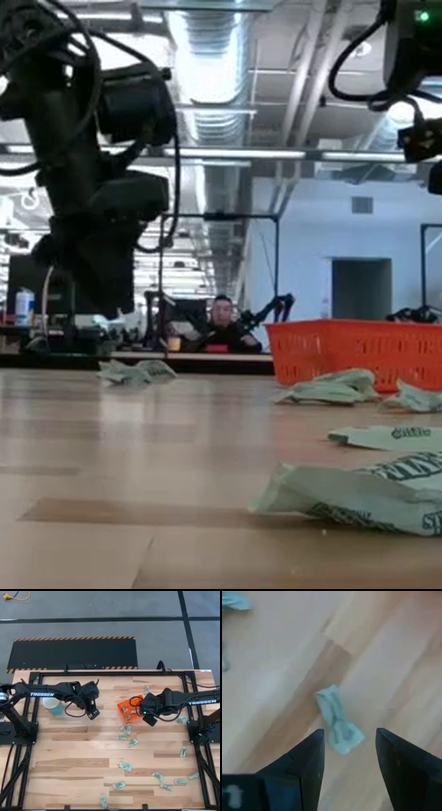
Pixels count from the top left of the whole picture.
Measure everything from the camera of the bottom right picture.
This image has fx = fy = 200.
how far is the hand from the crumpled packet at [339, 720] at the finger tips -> 5.7 centimeters
